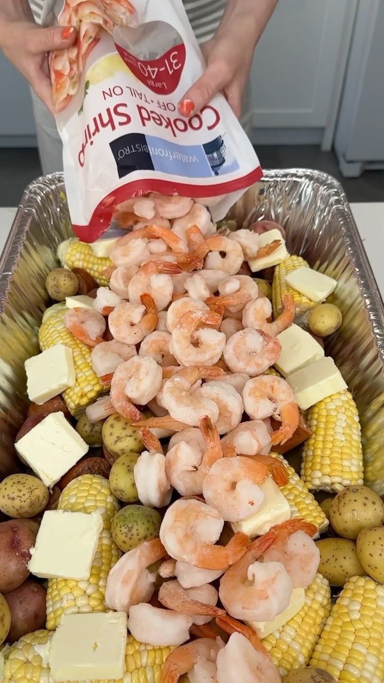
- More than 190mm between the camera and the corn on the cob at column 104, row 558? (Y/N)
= Y
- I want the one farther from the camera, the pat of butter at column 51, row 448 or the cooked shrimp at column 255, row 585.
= pat of butter
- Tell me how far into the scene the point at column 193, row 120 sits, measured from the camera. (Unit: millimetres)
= 587
